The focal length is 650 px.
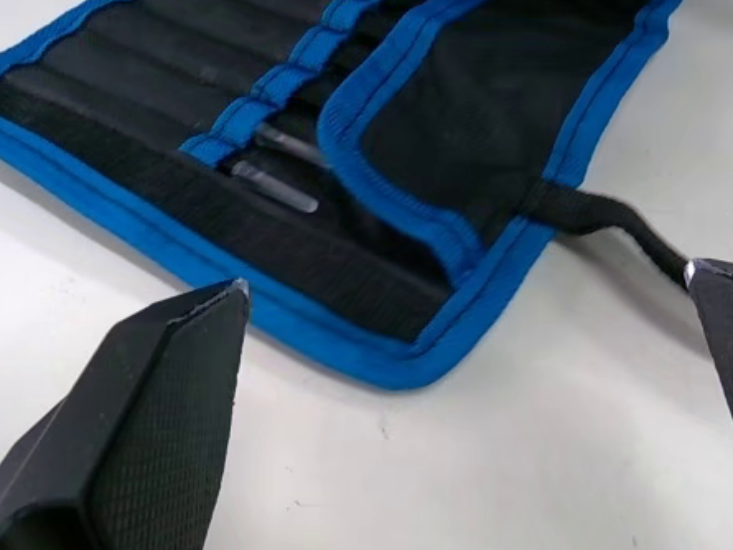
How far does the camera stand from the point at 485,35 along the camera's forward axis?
197mm

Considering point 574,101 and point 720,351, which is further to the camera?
point 574,101

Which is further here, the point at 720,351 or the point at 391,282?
the point at 391,282

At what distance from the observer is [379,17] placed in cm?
20.6

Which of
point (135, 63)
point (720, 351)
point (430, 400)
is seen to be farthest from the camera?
point (135, 63)

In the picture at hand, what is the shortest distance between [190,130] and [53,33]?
6.8 centimetres

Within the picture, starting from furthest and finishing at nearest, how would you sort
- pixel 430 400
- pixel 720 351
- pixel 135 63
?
1. pixel 135 63
2. pixel 430 400
3. pixel 720 351

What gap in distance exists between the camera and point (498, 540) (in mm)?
129

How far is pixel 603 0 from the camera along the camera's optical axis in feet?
0.656

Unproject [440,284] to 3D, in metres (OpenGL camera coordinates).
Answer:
(0.018, -0.002, -0.155)

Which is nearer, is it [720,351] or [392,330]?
[720,351]

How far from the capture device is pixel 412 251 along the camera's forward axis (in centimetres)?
15.9

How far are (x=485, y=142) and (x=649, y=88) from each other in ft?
0.200

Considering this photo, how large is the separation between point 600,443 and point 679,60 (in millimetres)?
130

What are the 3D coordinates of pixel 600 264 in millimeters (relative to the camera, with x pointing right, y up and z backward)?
(58, 3, -159)

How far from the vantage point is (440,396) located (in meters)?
0.145

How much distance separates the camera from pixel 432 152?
0.174m

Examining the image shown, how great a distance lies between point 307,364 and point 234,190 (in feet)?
0.171

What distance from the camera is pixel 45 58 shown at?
20.2 cm

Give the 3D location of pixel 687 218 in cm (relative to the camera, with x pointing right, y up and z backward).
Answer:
(8.5, 1.5, -16.5)

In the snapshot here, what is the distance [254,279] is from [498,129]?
77mm

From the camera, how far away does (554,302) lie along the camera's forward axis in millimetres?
155

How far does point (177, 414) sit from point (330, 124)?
0.117m
